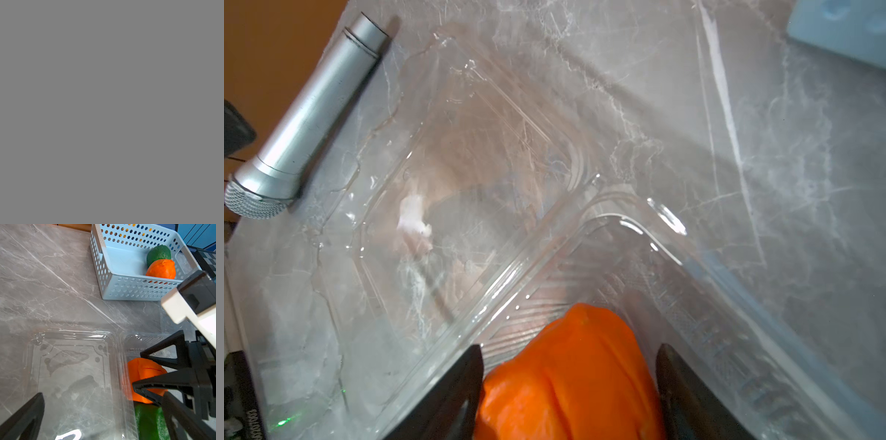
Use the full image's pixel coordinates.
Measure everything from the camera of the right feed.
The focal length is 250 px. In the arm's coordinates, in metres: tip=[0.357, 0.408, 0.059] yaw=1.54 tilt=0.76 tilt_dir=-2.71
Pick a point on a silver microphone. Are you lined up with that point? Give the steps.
Silver microphone: pixel (310, 115)
Spot straight below the gripper: (572, 359)
Gap right in the picture ≈ -0.292 m
Gap up in the picture ≈ 0.174 m
Picture right, in the arm's axes = (cos(yaw), sin(yaw)) = (cos(1.54), sin(1.54)) = (0.031, 1.000)
Picture up, in the arm's axes = (-sin(yaw), cos(yaw)) = (-1.000, 0.031)
Move = gap right × picture right + gap up × picture up = -0.292 × (0.031, 1.000) + 0.174 × (-1.000, 0.031) = (-0.183, -0.287) m
New position = tip + move = (0.357, 0.408) + (-0.183, -0.287) = (0.174, 0.121) m
Distance to move = √((-0.183)² + (-0.287)²) = 0.340 m
Lined up (within 0.02 m)? 0.340 ≥ 0.02, so no
